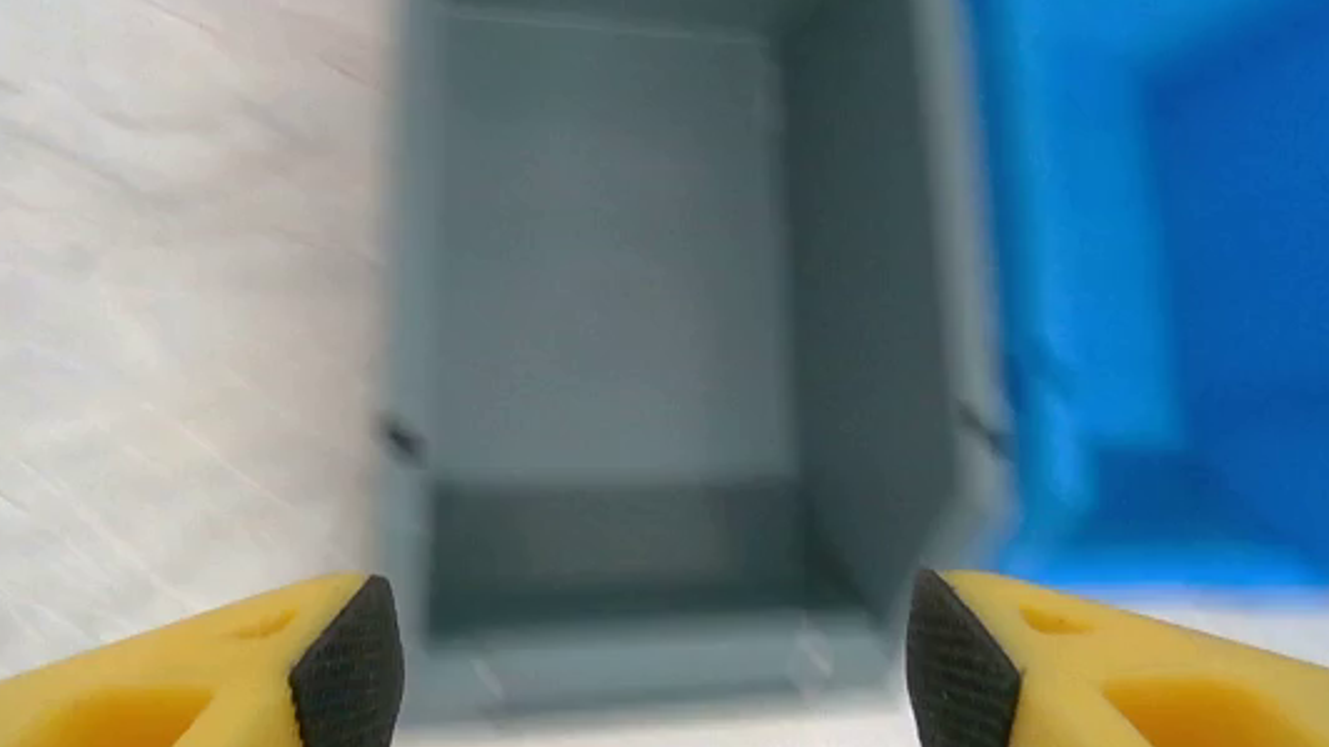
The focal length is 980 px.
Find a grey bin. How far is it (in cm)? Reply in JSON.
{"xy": [685, 418], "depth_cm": 34.3}
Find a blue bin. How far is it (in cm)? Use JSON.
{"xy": [1217, 43], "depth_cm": 37.6}
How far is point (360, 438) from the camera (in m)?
0.319
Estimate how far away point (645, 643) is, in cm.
26.7
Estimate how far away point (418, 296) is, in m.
0.218
